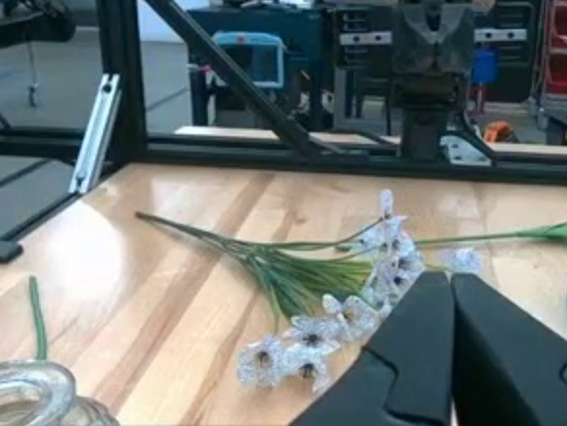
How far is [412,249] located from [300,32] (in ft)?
7.934

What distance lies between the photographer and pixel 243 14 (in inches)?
107.34

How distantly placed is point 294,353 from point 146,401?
88 mm

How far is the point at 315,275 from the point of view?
1.605ft

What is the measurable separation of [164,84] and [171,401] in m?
4.722

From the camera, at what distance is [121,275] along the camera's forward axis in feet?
1.744

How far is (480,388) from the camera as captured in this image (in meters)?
0.079

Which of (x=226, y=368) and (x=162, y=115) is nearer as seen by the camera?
(x=226, y=368)

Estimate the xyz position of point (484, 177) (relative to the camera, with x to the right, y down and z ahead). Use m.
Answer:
(0.243, -0.042, 0.727)

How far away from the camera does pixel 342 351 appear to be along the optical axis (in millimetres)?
415

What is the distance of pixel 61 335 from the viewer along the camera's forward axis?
1.486 feet

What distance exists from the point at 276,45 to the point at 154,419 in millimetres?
2494

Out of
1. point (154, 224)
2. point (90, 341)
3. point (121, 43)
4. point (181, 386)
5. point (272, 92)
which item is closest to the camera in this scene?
point (181, 386)

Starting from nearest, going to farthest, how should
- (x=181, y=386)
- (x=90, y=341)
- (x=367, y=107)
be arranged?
(x=181, y=386) < (x=90, y=341) < (x=367, y=107)

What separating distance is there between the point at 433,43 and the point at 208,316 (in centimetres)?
29.1

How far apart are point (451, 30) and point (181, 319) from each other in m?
0.326

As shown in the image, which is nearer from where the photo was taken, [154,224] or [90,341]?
[90,341]

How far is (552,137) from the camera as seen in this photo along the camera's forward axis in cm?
247.9

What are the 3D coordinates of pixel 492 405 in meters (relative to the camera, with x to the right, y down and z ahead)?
(0.026, 0.023, 0.074)

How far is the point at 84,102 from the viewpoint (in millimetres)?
4294

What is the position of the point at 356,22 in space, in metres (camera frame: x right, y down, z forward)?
(0.070, -0.181, 0.585)

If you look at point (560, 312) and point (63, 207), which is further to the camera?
point (63, 207)

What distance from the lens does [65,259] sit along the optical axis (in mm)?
562
